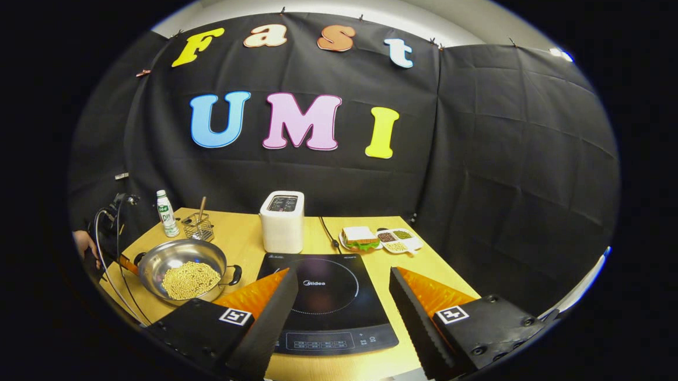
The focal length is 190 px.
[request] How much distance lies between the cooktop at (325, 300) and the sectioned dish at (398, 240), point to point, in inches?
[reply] 16.1
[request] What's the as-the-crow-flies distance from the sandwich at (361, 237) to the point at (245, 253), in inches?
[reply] 15.5
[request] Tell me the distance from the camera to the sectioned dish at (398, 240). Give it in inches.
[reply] 25.3
